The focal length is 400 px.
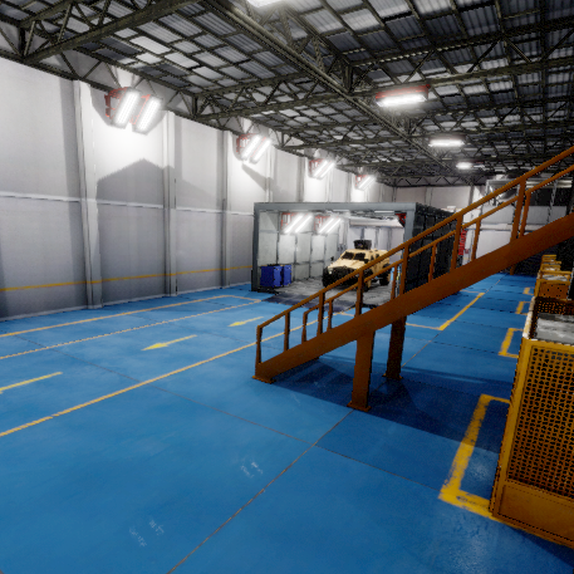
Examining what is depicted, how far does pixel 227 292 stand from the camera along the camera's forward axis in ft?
68.4

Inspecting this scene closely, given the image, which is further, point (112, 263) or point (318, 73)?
point (112, 263)

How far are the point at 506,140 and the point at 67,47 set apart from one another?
24532 mm

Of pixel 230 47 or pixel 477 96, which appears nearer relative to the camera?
pixel 230 47

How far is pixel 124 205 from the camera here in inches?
645

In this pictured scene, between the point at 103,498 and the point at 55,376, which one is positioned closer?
the point at 103,498

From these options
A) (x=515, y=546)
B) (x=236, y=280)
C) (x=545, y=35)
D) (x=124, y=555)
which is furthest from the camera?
(x=236, y=280)

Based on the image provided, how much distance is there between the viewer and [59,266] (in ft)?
46.6

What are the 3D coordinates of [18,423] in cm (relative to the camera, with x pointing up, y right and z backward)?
(-229, -448, -624)

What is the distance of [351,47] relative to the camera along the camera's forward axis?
1414 centimetres

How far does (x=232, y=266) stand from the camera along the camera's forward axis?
22819 mm

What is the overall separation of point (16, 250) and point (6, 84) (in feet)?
16.4

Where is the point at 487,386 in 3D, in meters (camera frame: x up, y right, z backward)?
(-2.31, 4.56, -9.32)

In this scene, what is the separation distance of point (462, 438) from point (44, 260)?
45.5ft

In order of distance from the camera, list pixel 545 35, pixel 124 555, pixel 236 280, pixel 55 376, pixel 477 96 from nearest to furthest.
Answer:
pixel 124 555
pixel 55 376
pixel 545 35
pixel 477 96
pixel 236 280

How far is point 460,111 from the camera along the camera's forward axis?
810 inches

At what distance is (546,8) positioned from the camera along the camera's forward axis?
11.7 meters

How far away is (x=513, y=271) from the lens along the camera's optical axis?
37.9 metres

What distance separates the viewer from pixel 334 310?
17.1 metres

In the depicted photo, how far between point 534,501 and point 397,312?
3388mm

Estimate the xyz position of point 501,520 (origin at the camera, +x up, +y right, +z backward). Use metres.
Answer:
(-2.84, 2.58, -4.78)

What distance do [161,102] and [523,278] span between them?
32029mm

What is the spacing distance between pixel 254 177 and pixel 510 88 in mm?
12550
